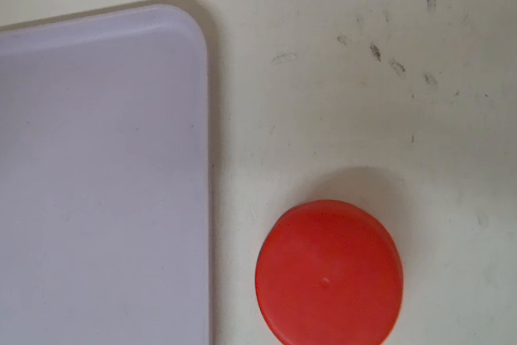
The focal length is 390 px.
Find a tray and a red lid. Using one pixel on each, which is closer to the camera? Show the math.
Tray: pixel (13, 241), depth ~ 25.5 cm
Red lid: pixel (328, 263), depth ~ 17.7 cm
Compare the depths: 17.7 < 25.5
Closer to the camera: red lid
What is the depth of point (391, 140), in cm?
20.5
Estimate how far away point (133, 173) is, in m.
0.240
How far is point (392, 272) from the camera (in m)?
0.172
